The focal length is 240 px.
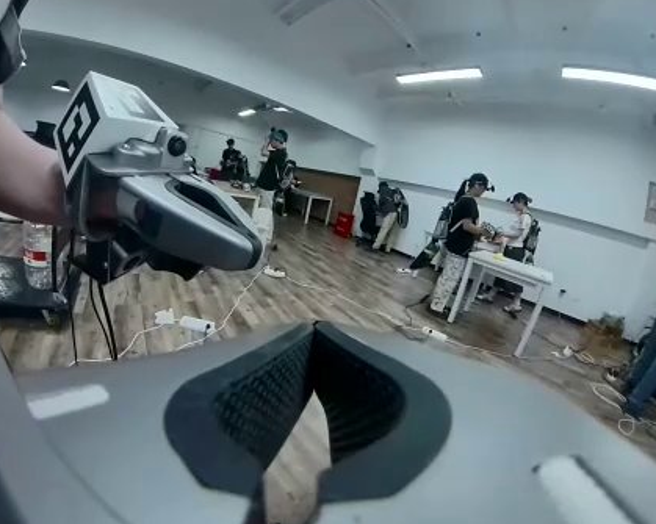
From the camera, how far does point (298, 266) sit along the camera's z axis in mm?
3080

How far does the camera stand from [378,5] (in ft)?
5.788

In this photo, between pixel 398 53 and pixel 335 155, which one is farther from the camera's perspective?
pixel 335 155

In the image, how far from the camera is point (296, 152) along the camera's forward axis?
5689 millimetres

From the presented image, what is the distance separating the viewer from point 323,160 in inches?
229.05

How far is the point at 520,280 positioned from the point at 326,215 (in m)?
4.817

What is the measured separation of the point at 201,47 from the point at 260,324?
331.5 centimetres

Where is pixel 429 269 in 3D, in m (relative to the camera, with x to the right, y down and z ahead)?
(1.913, 0.194, 4.351)

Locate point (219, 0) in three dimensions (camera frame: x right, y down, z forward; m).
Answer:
(-1.454, -3.362, 1.731)

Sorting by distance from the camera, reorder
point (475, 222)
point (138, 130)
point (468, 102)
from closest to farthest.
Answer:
point (138, 130) < point (475, 222) < point (468, 102)

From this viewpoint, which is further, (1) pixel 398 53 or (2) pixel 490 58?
(1) pixel 398 53

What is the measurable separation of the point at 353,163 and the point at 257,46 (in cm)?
341.0

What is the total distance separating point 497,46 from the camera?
1913 millimetres

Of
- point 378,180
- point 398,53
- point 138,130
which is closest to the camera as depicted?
point 138,130

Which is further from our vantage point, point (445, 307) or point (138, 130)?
point (445, 307)

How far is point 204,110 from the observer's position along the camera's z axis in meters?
4.481

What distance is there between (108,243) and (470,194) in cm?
264.0

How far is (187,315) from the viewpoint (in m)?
1.637

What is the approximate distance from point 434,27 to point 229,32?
2.825 meters

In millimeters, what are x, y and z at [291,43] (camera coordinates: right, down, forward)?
(-551, -3366, 2651)

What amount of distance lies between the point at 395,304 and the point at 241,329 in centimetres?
169.9

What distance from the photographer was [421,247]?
182.66 inches

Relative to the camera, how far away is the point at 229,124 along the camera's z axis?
190.29 inches
